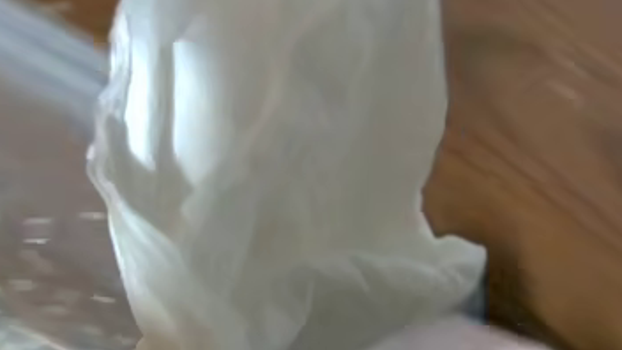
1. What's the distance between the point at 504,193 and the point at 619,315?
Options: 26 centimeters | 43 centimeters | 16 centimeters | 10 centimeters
10 centimeters
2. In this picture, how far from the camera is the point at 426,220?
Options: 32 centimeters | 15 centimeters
32 centimeters
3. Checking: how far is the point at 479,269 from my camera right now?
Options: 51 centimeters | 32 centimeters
32 centimeters
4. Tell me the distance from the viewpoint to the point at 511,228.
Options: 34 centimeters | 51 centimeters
34 centimeters
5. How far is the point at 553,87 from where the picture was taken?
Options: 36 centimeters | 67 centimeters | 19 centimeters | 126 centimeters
36 centimeters
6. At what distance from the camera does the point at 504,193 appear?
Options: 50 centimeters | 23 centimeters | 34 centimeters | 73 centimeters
34 centimeters
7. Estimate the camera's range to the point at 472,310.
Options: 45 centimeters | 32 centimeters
32 centimeters
